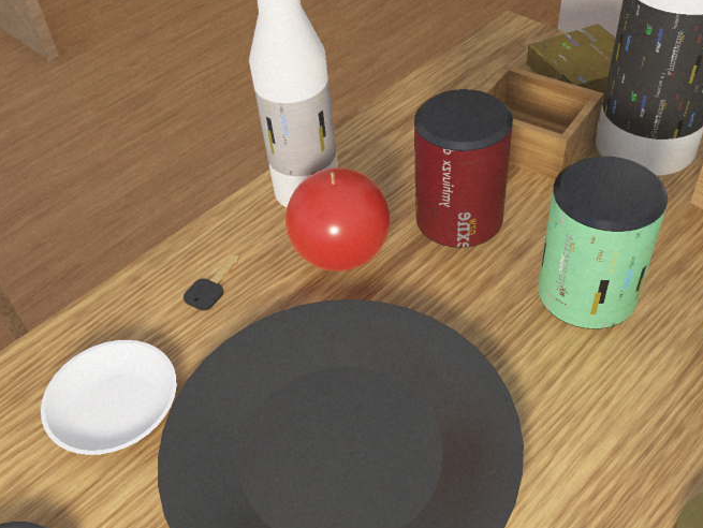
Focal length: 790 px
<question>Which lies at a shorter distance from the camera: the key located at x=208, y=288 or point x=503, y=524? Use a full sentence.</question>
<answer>Out of the key located at x=208, y=288 and point x=503, y=524, closest to the camera is point x=503, y=524.</answer>
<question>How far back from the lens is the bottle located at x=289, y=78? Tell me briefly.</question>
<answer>The depth of the bottle located at x=289, y=78 is 59.8 cm.</answer>
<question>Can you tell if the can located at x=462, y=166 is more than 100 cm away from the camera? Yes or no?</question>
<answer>no</answer>
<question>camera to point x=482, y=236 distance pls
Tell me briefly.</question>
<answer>By my estimate, point x=482, y=236 is 64.2 cm from the camera.</answer>
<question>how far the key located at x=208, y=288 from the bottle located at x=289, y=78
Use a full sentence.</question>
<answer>The key located at x=208, y=288 and the bottle located at x=289, y=78 are 17.9 cm apart.</answer>
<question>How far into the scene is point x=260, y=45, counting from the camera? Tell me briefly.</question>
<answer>The range from the camera to point x=260, y=45 is 59.3 cm.</answer>
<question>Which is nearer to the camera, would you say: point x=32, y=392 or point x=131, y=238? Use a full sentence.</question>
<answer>Looking at point x=32, y=392 and point x=131, y=238, the camera sits closer to point x=32, y=392.</answer>
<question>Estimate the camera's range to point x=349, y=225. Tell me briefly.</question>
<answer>Point x=349, y=225 appears at a camera distance of 59.1 cm.</answer>
